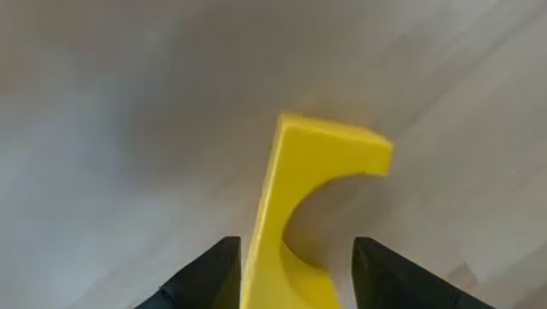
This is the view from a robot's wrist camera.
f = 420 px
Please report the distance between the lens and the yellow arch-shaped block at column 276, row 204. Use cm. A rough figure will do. 11
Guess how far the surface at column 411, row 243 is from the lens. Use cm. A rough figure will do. 15
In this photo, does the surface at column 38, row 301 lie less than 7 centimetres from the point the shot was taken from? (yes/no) No.
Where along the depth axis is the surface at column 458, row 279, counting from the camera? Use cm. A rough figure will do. 15
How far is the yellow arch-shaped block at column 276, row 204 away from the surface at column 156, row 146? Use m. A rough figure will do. 0.05
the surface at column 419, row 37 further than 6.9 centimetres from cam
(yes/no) Yes.
